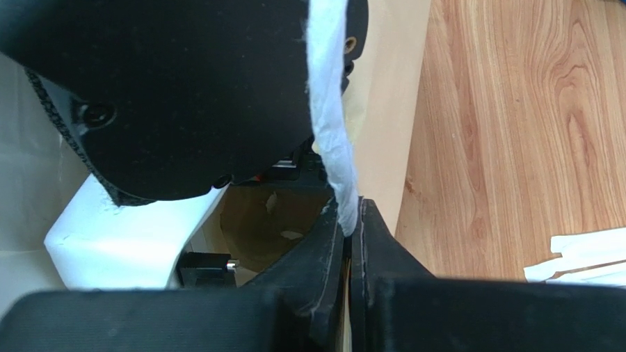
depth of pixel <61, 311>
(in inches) 1.4 inches
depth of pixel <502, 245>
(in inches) 15.0 inches
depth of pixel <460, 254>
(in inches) 15.2 inches
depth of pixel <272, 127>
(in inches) 4.7 inches
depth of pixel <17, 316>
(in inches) 1.4 inches
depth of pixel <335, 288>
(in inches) 3.3 inches
